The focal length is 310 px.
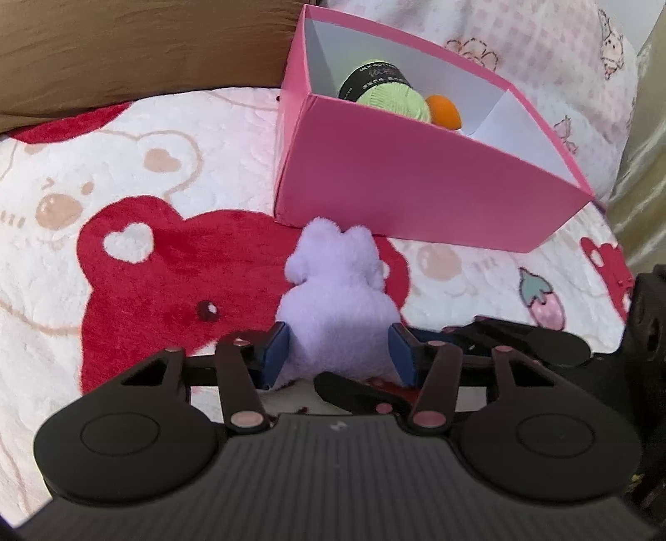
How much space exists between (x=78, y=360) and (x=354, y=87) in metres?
0.318

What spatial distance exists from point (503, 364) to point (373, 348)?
0.267ft

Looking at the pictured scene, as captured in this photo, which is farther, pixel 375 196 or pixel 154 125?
pixel 154 125

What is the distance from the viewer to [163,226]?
19.1 centimetres

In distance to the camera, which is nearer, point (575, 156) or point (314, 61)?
point (314, 61)

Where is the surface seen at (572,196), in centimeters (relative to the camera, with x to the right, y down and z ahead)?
(21.4, -5.5, 21.7)

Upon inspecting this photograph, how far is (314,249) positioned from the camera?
0.184 m

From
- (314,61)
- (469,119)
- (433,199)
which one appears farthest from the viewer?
(469,119)

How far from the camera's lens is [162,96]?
0.827 feet

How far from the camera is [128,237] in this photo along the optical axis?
0.582ft

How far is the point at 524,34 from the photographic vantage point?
28.9 cm

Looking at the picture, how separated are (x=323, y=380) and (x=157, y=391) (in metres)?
0.094

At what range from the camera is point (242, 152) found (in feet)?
0.814

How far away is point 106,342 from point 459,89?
0.437 meters

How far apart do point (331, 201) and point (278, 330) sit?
104 millimetres

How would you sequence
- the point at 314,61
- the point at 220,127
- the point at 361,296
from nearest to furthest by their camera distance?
1. the point at 361,296
2. the point at 220,127
3. the point at 314,61

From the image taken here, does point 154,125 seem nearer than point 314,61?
Yes

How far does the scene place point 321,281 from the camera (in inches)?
6.68

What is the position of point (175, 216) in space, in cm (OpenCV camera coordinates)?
(-11.3, -2.9, 19.8)

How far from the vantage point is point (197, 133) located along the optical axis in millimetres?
243

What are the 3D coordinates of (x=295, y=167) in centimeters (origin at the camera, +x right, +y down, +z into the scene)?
(-2.4, -5.2, 17.5)

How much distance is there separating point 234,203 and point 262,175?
39 mm

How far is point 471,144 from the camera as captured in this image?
16.6 cm
